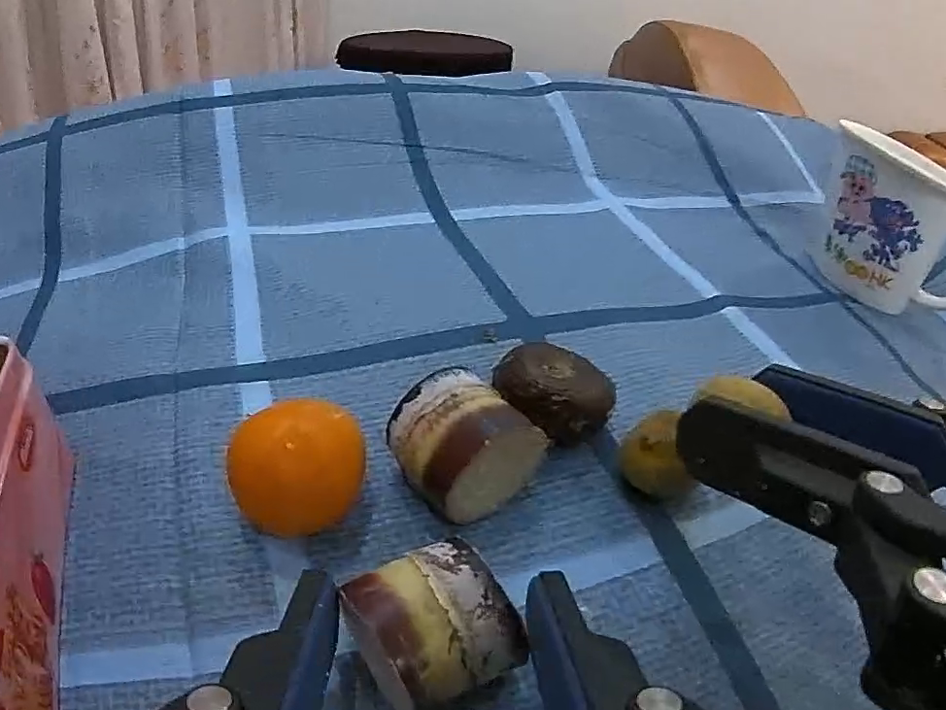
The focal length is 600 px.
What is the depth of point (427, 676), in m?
0.11
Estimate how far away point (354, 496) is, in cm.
15.7
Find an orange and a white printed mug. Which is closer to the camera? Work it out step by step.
Orange: at (300, 455), depth: about 14.4 cm
White printed mug: at (894, 205), depth: about 23.9 cm
Comparison: 14.4 < 23.9
Closer to the camera: orange
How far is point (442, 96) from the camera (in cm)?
32.4
